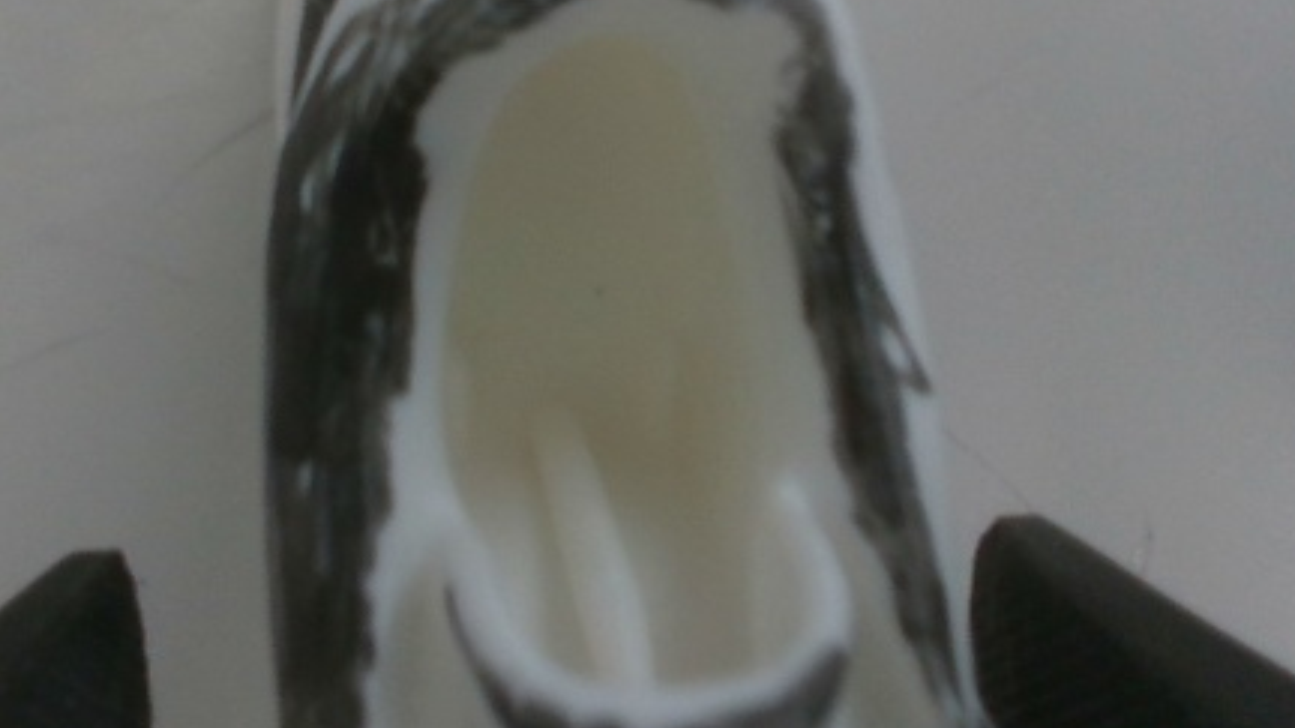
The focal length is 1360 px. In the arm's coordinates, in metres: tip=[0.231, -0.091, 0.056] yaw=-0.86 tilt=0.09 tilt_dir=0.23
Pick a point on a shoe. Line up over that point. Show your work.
Shoe: pixel (601, 331)
Spot straight below the gripper: (569, 653)
Gap right in the picture ≈ 0.005 m
Gap up in the picture ≈ 0.025 m
Picture right, in the arm's axes = (cos(yaw), sin(yaw)) = (cos(-0.86), sin(-0.86)) = (0.652, -0.758)
Picture up, in the arm's axes = (-sin(yaw), cos(yaw)) = (0.758, 0.652)
Move = gap right × picture right + gap up × picture up = 0.005 × (0.652, -0.758) + 0.025 × (0.758, 0.652) = (0.022, 0.013) m
Goal = tip + move = (0.231, -0.091) + (0.022, 0.013) = (0.253, -0.078) m
Length of the move = √(0.022² + 0.013²) = 0.026 m
Lined up to begin with (within 0.02 m)? 0.026 ≥ 0.02, so no
